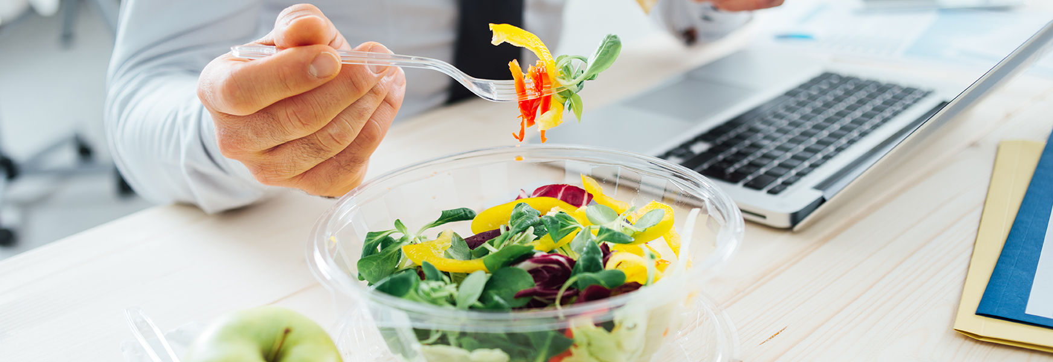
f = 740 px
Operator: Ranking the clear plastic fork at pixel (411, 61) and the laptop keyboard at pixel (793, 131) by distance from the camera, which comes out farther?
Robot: laptop keyboard
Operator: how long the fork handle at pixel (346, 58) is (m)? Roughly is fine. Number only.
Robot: 0.11
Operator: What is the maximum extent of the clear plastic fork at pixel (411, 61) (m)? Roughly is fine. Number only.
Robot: 0.18
